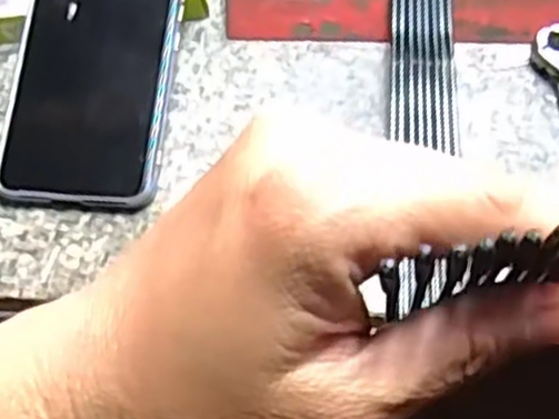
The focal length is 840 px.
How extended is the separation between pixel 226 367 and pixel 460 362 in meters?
0.047

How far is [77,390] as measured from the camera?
7.23 inches

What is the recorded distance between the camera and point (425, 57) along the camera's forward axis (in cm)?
41.2

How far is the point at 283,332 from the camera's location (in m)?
0.161

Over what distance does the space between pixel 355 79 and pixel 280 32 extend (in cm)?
4.8

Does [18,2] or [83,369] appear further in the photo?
[18,2]

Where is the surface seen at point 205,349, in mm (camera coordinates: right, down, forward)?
(-14, 27, 168)

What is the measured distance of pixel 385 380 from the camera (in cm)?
16.8

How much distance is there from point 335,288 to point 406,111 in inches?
10.34

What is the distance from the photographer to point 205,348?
16.8 cm

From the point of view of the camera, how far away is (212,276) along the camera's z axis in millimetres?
166

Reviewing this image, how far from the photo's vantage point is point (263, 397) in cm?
16.6

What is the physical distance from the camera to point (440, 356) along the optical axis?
0.554ft

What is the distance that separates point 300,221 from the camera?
6.11 inches

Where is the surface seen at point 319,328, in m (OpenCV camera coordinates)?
(0.008, 0.023, 0.164)

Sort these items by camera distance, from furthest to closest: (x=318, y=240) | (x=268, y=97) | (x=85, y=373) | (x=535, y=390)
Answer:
(x=535, y=390) → (x=268, y=97) → (x=85, y=373) → (x=318, y=240)

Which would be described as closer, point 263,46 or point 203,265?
point 203,265

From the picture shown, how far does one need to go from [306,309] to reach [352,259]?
1.3 centimetres

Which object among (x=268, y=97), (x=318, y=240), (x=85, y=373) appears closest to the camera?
(x=318, y=240)

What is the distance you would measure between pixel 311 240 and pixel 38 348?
75 mm

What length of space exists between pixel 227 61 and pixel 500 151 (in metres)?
0.151

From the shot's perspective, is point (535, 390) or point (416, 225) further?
point (535, 390)

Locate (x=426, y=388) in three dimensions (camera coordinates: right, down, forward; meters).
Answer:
(0.030, 0.036, 0.169)
